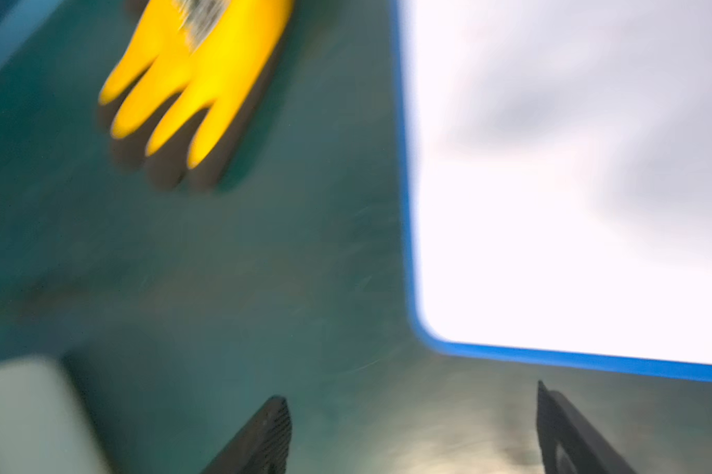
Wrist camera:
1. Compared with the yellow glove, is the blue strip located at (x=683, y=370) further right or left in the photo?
right
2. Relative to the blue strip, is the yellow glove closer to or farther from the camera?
farther
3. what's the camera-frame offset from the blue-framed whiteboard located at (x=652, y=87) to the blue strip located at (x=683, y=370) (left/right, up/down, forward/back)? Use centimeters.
1.1 cm to the right, 10.6 cm down and 0.3 cm back
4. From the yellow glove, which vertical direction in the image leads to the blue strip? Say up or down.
down
